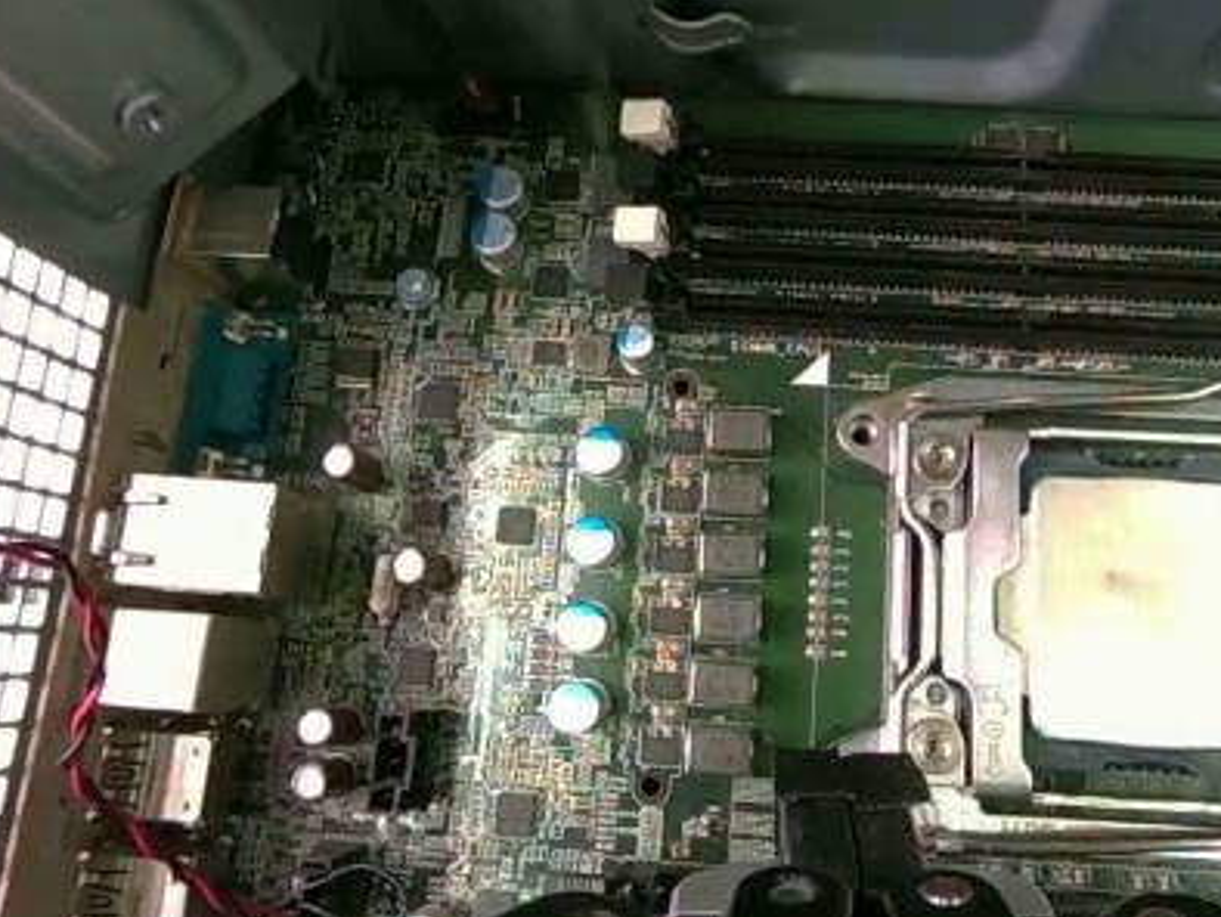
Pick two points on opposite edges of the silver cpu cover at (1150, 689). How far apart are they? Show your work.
Real size ≈ 7.4 cm
Endpoints: (1147, 849), (1158, 394)
Apparent size = sqrt((1158 - 1147)^2 + (849 - 394)^2) = 455 px
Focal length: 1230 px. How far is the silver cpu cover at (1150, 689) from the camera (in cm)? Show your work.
Depth = focal length * real size / apparent size = 1230 * 7.4 / 455 = 20.0 cm
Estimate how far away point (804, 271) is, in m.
0.221
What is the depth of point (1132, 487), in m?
0.203
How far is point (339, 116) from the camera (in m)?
0.234
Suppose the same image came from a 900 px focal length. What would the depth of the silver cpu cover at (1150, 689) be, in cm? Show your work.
Depth = focal length * real size / apparent size = 900 * 7.4 / 455 = 14.6 cm
